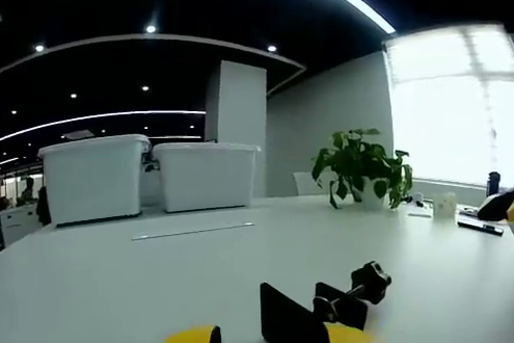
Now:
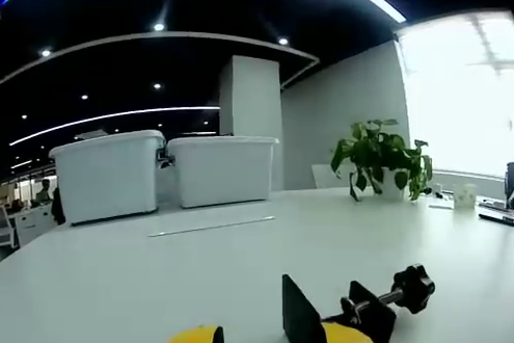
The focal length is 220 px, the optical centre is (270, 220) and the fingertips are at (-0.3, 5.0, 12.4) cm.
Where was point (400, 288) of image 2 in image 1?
[361, 284]
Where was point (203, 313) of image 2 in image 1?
[187, 314]
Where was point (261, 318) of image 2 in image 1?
[242, 319]
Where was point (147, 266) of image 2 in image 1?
[133, 268]
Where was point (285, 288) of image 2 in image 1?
[264, 295]
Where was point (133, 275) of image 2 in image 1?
[119, 277]
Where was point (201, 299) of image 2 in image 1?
[186, 301]
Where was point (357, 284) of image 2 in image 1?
[323, 284]
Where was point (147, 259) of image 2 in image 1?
[132, 261]
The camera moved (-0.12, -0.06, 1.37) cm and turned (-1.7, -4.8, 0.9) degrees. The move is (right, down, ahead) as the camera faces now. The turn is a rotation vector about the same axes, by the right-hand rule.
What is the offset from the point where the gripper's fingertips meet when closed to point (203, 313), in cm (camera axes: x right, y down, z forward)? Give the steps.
Same point in image 1: (187, 314)
Lens distortion: too large to triangulate
Depth by eye ≈ 17.5 cm
Right of the camera ≈ -6.0 cm
Down from the camera ≈ 8.2 cm
From the fingertips = (right, down, depth) − fingertips = (-6.0, 8.2, 17.5) − (-0.3, 5.0, 12.4) = (-5.7, 3.2, 5.1) cm
Would the fingertips close on that exact spot? no
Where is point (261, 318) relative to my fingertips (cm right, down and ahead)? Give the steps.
Same point in image 1: (242, 319)
Lens distortion: small
With the camera's turn undone = (242, 319) rotated by (1.7, 4.8, -0.9) degrees = (262, 311)
Disparity in y = 311 − 318 = -7 px, too small to triangulate
Depth by eye ≈ 16.9 cm
Right of the camera ≈ -0.8 cm
Down from the camera ≈ 8.1 cm
From the fingertips = (right, down, depth) − fingertips = (-0.8, 8.1, 16.9) − (-0.3, 5.0, 12.4) = (-0.5, 3.1, 4.5) cm
Would the fingertips close on that exact spot? no
